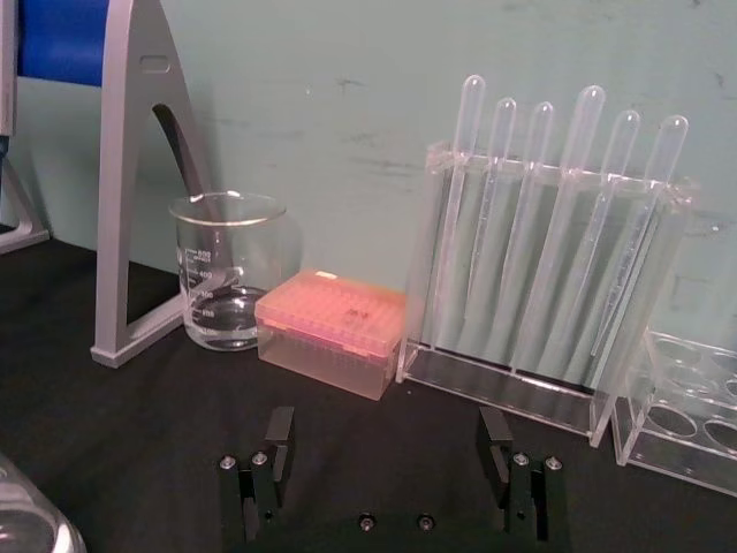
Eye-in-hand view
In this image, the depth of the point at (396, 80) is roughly 13.7 inches.
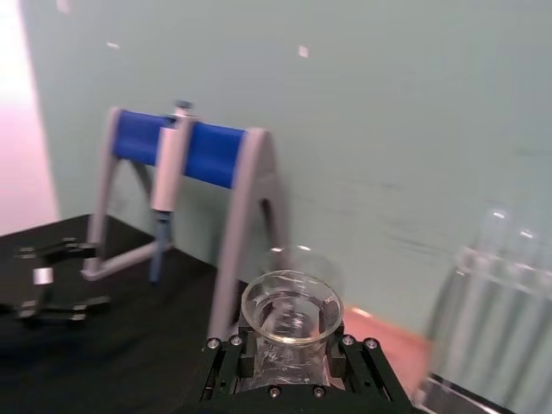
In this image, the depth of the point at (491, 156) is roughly 12.6 inches.
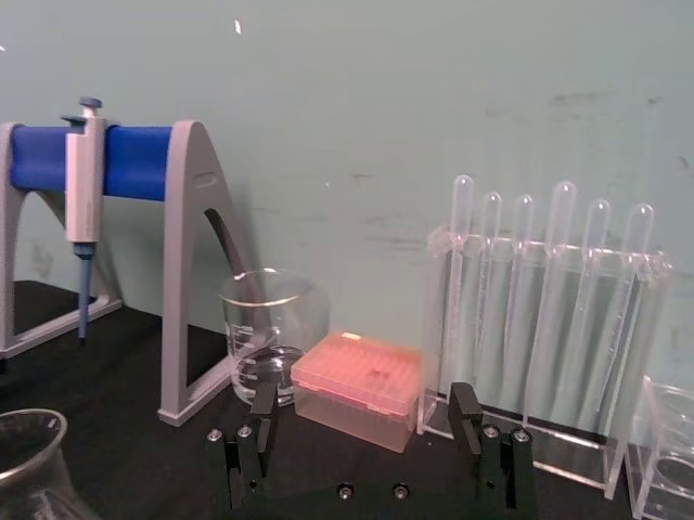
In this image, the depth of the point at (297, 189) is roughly 17.6 inches.
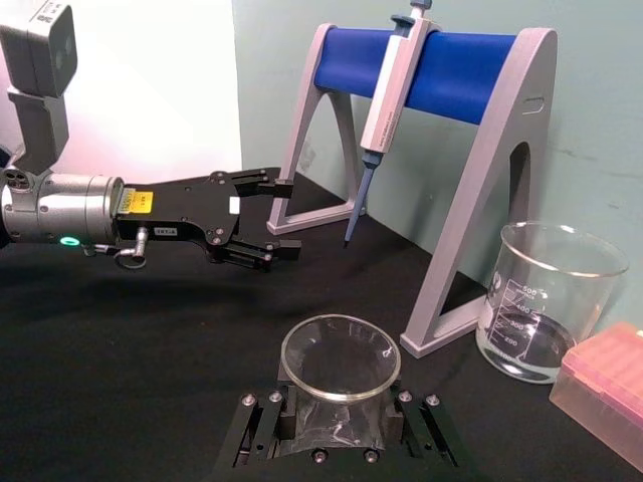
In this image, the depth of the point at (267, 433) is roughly 4.8 inches.
